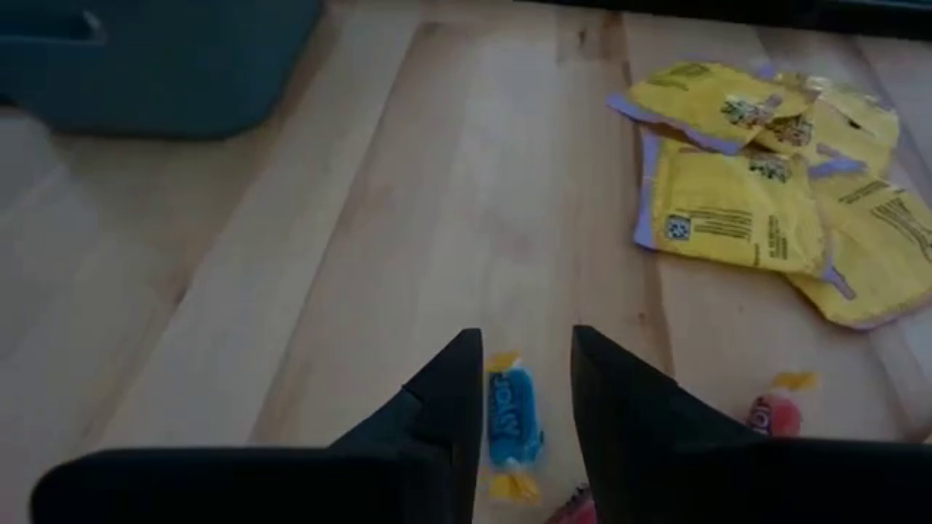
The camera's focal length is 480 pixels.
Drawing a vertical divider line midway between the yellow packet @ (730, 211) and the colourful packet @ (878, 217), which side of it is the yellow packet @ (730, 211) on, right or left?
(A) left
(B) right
A
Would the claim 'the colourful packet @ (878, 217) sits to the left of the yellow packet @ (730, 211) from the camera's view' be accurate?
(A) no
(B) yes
A
